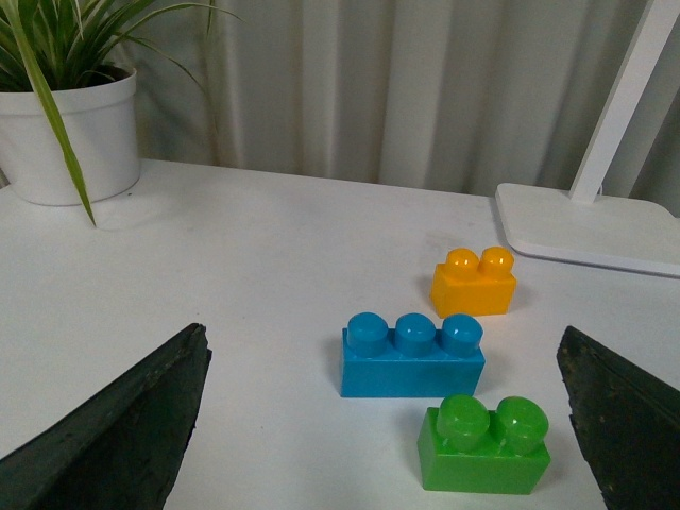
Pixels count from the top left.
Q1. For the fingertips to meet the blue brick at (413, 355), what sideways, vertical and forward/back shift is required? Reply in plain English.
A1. 1.5 inches right, 5.0 inches down and 5.2 inches forward in the gripper frame.

